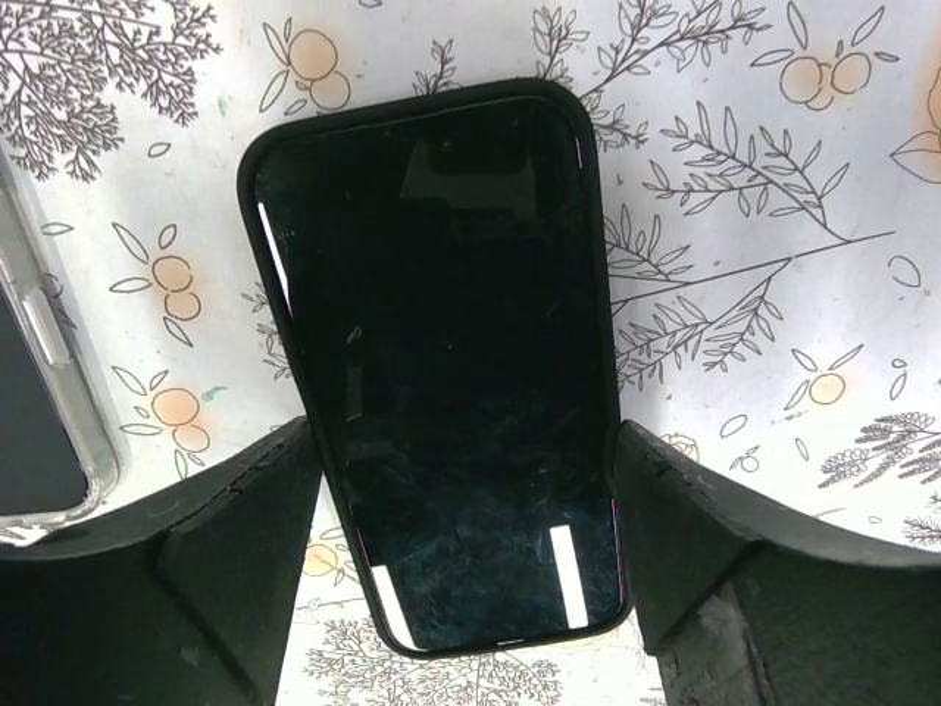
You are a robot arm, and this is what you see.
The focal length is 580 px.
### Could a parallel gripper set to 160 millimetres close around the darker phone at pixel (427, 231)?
yes

